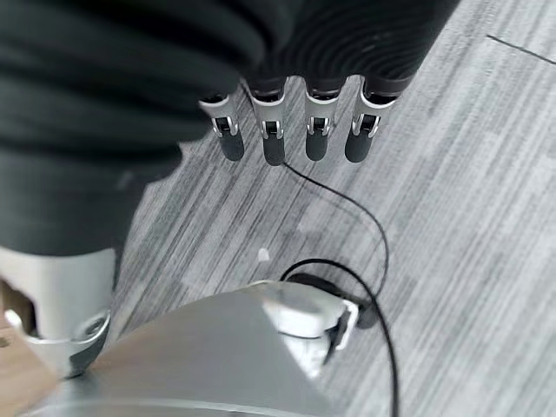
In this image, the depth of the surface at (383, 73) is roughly 84 mm.
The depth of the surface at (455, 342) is 501 mm.
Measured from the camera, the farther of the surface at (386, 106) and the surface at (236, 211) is the surface at (236, 211).
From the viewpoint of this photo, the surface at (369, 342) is 521 mm away.
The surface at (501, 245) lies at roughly 504 mm from the camera.
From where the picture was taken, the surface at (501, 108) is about 525 mm away.
